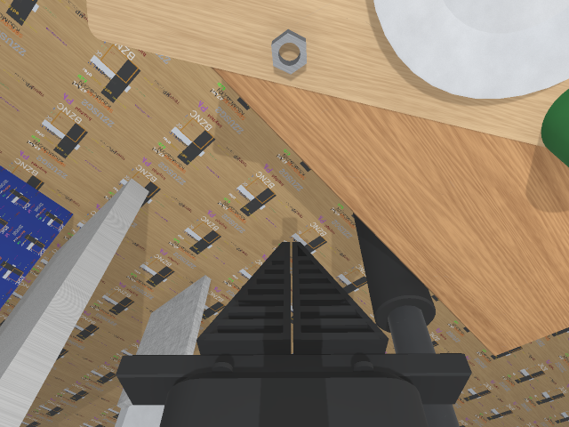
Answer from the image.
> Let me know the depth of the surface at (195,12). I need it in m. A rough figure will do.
It's 0.35 m away.
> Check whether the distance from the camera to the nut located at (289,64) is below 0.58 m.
yep
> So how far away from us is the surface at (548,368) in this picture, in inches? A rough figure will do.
Close to 81 in.
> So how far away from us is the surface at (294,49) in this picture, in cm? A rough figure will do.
The surface at (294,49) sits about 37 cm away.
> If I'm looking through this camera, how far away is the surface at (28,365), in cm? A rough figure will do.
The depth is 82 cm.
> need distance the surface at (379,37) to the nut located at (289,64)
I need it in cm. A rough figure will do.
9 cm
